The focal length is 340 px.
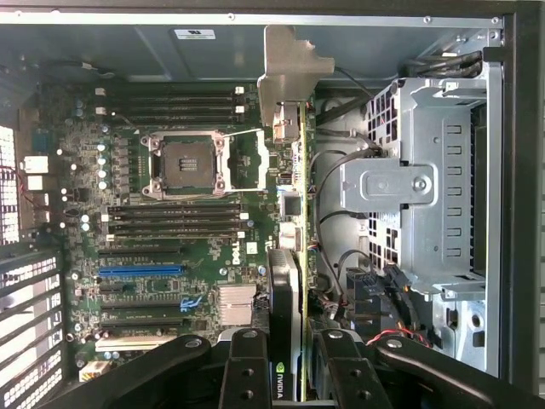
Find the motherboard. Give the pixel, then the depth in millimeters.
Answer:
(169, 213), 371 millimeters

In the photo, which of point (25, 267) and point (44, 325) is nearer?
point (25, 267)

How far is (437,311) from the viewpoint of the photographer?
0.309 meters

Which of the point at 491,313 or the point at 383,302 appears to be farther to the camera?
the point at 383,302

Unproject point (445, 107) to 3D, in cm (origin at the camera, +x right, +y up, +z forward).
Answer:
(15.8, 9.1, 30.1)

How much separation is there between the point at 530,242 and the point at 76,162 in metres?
0.430

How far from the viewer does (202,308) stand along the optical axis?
38.0 cm

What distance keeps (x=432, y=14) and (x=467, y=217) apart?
0.584 ft

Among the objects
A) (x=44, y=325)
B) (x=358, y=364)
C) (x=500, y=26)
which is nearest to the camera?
(x=358, y=364)

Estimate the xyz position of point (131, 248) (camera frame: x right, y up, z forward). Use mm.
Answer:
(-156, -44, 371)

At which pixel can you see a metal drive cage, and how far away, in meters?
(418, 188), 0.306 meters

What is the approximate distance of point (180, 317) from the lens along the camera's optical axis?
379 mm

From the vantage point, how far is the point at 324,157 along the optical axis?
38.9 cm

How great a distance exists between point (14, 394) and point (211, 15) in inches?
13.97

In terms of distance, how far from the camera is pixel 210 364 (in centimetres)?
9.7

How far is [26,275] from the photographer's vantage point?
1.020 ft

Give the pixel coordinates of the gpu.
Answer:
[294,255]

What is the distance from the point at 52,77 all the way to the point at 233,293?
294 millimetres

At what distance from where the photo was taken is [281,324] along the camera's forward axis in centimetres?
13.0

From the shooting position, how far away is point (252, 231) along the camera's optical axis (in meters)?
0.380
